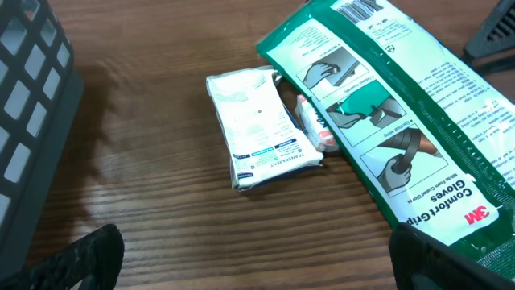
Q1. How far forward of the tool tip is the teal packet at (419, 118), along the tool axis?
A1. 12.8 cm

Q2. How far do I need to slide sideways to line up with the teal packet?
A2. right by 13.1 cm

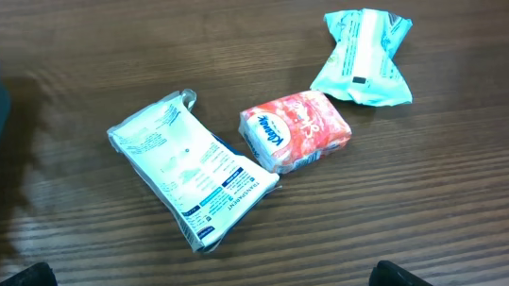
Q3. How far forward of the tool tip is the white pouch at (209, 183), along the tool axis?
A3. 11.6 cm

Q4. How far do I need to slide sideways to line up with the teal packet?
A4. right by 12.8 cm

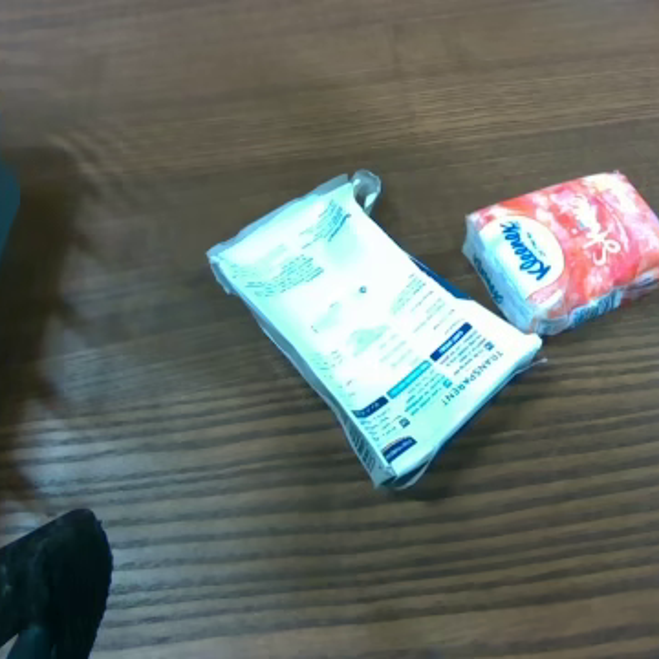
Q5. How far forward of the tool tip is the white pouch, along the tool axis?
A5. 11.8 cm

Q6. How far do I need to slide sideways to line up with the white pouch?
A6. left by 0.5 cm

